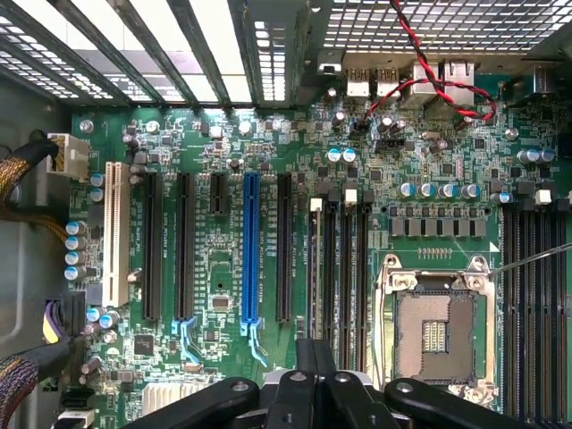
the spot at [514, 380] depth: 9 inches
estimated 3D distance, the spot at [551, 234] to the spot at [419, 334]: 4 inches
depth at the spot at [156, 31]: 5 inches
